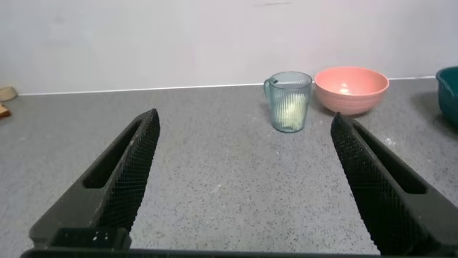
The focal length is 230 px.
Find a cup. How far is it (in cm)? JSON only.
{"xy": [289, 102], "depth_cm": 46.4}
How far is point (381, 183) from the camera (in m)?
0.082
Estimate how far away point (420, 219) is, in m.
0.066
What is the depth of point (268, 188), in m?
0.387
